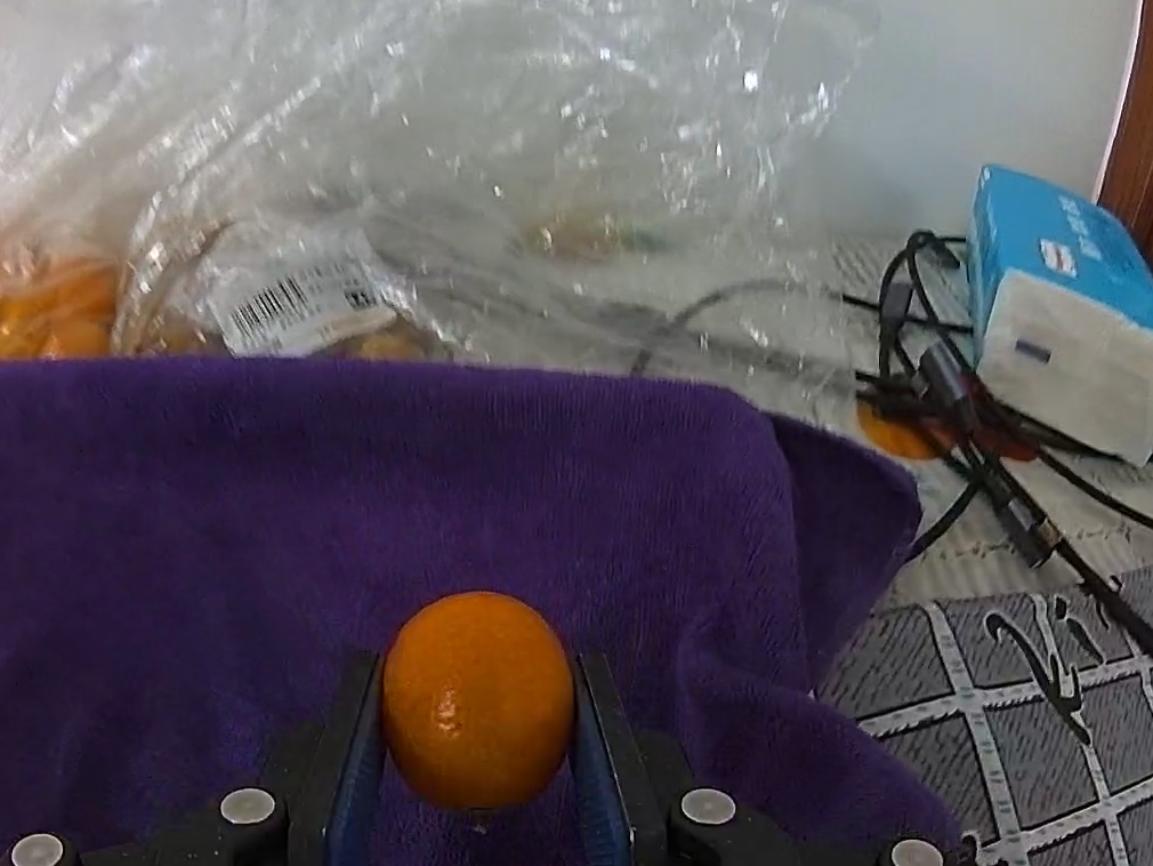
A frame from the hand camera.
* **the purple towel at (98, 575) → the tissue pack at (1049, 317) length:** 318 mm
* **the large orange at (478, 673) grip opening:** 29 mm
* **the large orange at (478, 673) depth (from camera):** 102 mm
